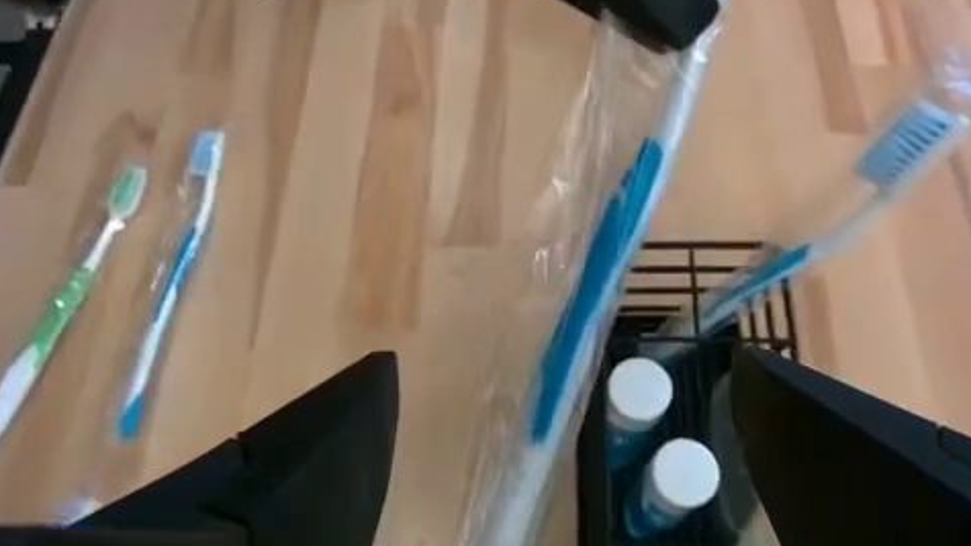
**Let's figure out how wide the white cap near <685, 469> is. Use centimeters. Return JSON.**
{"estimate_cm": 2.3}

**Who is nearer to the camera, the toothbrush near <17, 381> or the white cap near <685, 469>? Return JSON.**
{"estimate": "white cap"}

